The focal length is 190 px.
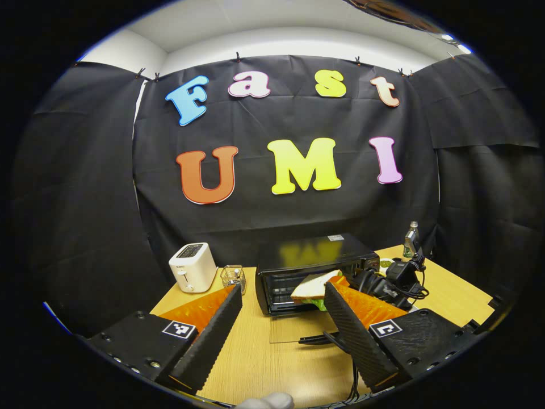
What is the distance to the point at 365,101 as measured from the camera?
74.1 cm

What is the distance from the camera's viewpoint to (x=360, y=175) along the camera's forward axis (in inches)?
30.78

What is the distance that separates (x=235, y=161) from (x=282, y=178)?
0.228 m

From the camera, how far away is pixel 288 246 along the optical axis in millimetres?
537

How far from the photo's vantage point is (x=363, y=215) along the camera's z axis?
0.783 m

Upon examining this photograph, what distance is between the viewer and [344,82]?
0.748 meters

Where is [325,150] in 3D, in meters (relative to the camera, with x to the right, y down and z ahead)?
(0.245, -0.290, 0.789)

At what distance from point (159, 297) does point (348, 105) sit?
1.547 m

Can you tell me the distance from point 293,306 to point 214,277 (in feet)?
1.232

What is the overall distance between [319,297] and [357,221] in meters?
0.559

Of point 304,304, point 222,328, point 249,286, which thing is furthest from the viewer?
point 249,286

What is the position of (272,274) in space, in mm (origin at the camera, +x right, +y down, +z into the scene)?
(-1, 183, 390)

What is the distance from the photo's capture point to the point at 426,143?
754 millimetres

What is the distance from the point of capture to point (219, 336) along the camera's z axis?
0.079 metres

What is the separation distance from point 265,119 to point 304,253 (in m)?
0.698

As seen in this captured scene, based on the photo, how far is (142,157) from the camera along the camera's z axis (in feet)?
2.423

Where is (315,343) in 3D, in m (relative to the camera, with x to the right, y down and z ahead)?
(0.093, 0.364, 0.291)

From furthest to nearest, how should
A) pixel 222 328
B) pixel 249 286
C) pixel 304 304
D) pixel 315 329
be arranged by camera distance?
pixel 249 286
pixel 304 304
pixel 315 329
pixel 222 328

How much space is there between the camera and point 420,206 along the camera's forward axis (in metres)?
0.787

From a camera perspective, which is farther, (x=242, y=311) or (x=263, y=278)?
(x=242, y=311)

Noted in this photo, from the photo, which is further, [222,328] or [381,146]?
[381,146]

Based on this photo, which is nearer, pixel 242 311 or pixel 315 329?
pixel 315 329

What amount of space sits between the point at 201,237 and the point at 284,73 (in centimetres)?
105.8
